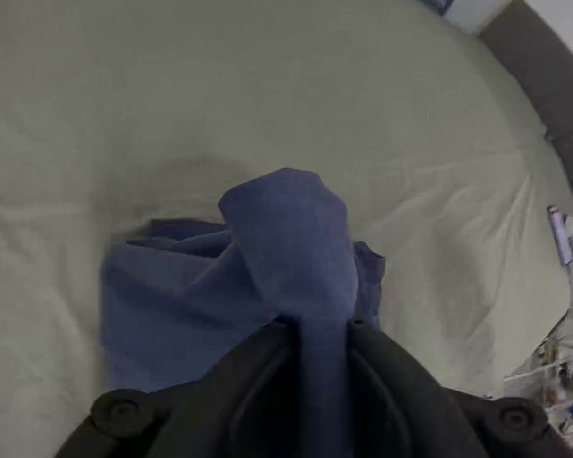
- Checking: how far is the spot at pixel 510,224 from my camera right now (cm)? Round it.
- About 37 cm
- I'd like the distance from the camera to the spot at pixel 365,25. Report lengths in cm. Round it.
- About 42 cm
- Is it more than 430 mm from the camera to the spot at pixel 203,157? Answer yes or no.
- No
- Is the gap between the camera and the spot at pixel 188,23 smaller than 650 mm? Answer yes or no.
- Yes
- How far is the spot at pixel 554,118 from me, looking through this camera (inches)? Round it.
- About 21 in
